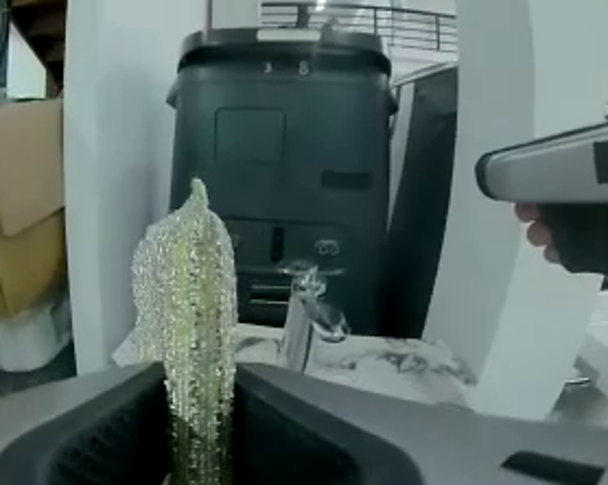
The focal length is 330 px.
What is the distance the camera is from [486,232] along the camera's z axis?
1.973 ft

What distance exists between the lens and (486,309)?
58.1 centimetres

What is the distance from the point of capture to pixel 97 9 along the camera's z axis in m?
0.536

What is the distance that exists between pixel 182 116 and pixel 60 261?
0.500 meters

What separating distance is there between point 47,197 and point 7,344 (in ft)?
2.184

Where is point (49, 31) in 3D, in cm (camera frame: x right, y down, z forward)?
(-175.6, -156.0, 161.8)

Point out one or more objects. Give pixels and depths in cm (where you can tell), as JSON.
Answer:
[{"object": "scrubber", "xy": [191, 350]}, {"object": "dark bin", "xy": [305, 154], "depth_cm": 75.4}, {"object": "faucet", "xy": [309, 302], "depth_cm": 40.8}]

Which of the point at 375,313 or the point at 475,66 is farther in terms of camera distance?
the point at 375,313

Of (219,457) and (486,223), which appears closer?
(219,457)

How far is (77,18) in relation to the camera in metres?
0.534

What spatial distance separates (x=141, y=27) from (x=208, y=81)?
341 mm

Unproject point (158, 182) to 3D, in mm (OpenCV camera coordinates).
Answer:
(-478, -200, 1015)

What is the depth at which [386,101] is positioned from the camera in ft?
2.657

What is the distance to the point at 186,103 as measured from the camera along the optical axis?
2.359 feet

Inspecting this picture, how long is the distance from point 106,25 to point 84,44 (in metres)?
0.074

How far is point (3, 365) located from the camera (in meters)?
0.833

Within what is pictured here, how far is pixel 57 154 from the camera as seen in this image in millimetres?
608

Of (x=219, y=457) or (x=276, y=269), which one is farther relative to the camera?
(x=276, y=269)
